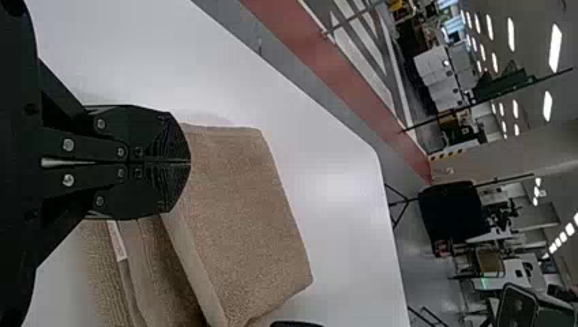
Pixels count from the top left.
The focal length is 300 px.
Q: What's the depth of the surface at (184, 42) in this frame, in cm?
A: 32.7 centimetres
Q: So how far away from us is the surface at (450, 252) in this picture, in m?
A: 4.277 metres
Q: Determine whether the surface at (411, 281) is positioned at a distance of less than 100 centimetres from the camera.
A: no
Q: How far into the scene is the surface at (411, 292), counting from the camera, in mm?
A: 2995 millimetres
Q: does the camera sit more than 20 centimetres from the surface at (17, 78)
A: no
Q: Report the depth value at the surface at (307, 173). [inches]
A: 18.3 inches
